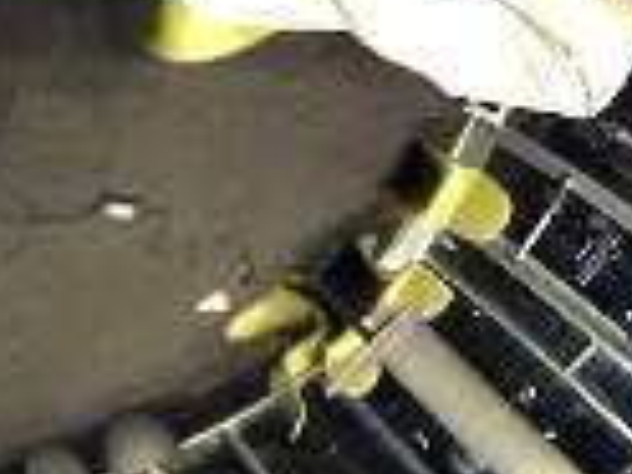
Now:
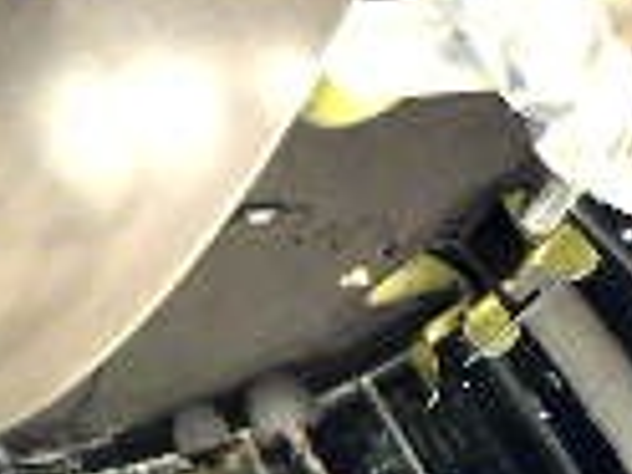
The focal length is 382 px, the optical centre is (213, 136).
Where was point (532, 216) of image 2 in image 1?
[386, 257]
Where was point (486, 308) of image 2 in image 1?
[347, 345]
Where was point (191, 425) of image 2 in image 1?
[45, 468]
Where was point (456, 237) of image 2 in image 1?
[312, 273]
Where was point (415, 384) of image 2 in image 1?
[281, 426]
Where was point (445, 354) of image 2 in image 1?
[313, 399]
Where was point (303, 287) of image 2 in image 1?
[160, 313]
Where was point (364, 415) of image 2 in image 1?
[234, 470]
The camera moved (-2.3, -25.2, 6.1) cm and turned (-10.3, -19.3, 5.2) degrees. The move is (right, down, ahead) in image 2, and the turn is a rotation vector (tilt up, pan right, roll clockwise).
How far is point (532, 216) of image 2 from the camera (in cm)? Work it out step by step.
In image 1: (386, 257)
Lens distortion: too large to triangulate
Depth by eye ~ 251.8 cm
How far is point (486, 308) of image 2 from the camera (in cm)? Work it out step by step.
In image 1: (347, 345)
Lens distortion: too large to triangulate
Depth by eye ~ 245.7 cm
